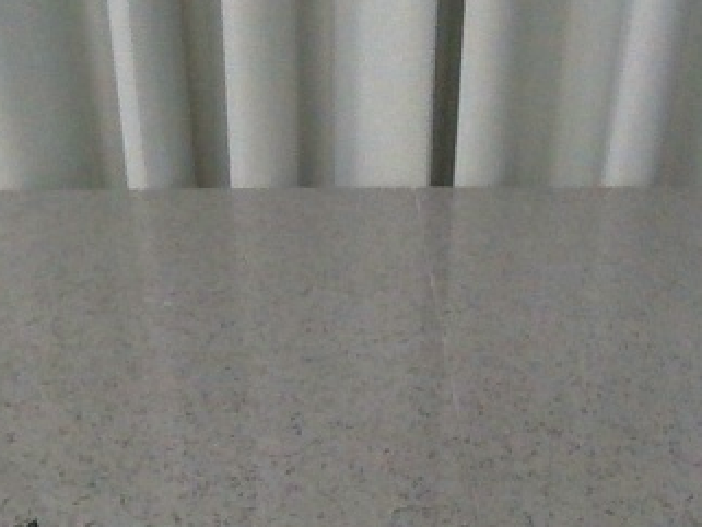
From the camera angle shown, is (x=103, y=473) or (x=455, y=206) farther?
(x=455, y=206)

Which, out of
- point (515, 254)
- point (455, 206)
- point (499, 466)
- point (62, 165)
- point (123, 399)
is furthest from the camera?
point (62, 165)

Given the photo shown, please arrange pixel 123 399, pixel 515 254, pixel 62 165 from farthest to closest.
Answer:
1. pixel 62 165
2. pixel 515 254
3. pixel 123 399

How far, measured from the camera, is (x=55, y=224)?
610 millimetres

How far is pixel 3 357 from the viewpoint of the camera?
441 mm

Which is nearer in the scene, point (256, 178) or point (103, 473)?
point (103, 473)

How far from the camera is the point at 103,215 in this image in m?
0.629

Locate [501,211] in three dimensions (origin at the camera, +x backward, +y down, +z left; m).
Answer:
(-0.644, -0.037, -0.108)

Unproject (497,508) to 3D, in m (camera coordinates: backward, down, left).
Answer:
(-0.341, 0.098, -0.058)

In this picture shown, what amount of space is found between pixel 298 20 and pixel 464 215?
0.622 ft

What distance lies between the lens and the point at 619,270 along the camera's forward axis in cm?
55.2

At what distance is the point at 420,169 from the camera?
694mm

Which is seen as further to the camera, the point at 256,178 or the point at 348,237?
the point at 256,178

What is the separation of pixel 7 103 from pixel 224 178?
0.174 m

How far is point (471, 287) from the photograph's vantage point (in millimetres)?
525

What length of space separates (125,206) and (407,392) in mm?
316

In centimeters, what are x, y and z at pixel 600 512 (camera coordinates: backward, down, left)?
(-34.1, 9.9, -9.8)

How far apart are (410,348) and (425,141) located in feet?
0.879

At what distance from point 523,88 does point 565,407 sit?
1.102ft

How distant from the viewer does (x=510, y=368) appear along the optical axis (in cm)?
44.0

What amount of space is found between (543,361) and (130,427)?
20.8cm

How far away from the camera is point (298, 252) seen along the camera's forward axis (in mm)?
571

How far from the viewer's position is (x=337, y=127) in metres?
0.694
